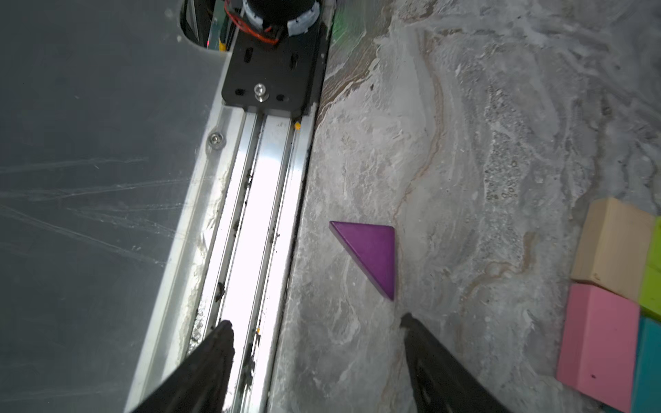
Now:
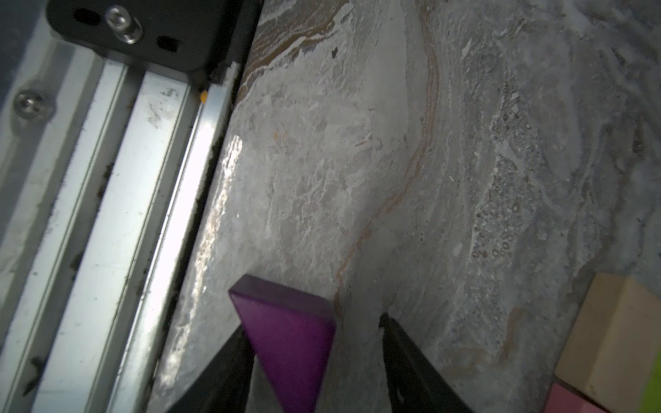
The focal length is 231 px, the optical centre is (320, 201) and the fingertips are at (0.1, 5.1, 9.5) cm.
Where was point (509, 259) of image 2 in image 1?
[516, 198]
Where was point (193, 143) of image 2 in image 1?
[294, 151]
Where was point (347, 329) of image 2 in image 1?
[405, 252]
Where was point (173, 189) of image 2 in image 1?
[284, 179]
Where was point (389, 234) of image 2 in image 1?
[424, 190]
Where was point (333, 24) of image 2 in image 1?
[369, 71]
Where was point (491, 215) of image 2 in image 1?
[496, 170]
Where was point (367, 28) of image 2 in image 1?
[390, 70]
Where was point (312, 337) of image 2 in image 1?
[383, 237]
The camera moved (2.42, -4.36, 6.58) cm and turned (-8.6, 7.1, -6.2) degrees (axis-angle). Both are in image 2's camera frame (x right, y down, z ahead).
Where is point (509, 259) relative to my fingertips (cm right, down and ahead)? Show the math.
Same point in image 1: (516, 198)
Lens distortion: small
Without the rotation = (516, 198) rotated by (8.6, -7.1, 6.2) degrees = (473, 183)
Shift in y = 183 - 259 = -76 px
Pixels from centre = 183 - 201 = -18 px
Depth = (focal length × move down - pixels from centre × move ahead) / shift = (231 × (-4.36) - (-18) × 6.58) / (-76) = (-1007.16 - (-118.44)) / (-76) = -888.72 / (-76) = 11.7 cm
Right of the camera ≈ 9.6 cm
Down from the camera ≈ 2.7 cm
From the fingertips = (right, down, depth) - fingertips = (9.6, 2.7, 11.7) - (0.1, 5.1, 9.5) = (9.5, -2.4, 2.2) cm
Between the fingers? no
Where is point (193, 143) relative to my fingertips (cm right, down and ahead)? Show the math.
Same point in image 1: (294, 151)
Lens distortion: small
Without the rotation = (294, 151) rotated by (8.6, -7.1, 6.2) degrees = (270, 107)
Shift in x = 270 - 193 = 77 px
Pixels from centre = 270 - 320 = -50 px
Depth = (focal length × move right - pixels from centre × move ahead) / shift = (231 × 2.42 - (-50) × 6.58) / 77 = (559.02 - (-329)) / 77 = 888.02 / 77 = 11.5 cm
Right of the camera ≈ -6.3 cm
Down from the camera ≈ -2.7 cm
From the fingertips = (right, down, depth) - fingertips = (-6.3, -2.7, 11.5) - (0.1, 5.1, 9.5) = (-6.4, -7.8, 2.0) cm
Between the fingers? no
